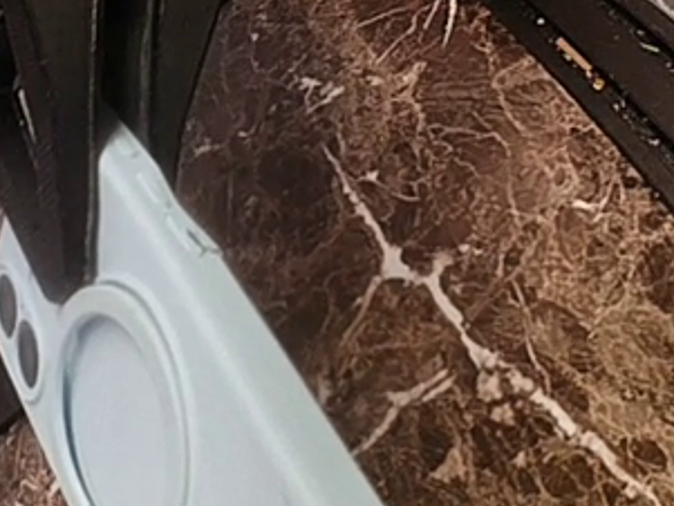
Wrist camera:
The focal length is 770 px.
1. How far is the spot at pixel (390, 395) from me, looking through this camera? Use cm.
32.2 cm.
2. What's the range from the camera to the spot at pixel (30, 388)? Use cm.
17.2 cm.
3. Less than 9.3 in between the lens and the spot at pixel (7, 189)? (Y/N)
Y.
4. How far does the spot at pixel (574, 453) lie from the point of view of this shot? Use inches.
10.2 in.
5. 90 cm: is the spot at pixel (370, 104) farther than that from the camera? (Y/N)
N.
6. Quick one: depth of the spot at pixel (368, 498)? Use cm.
9.9 cm.
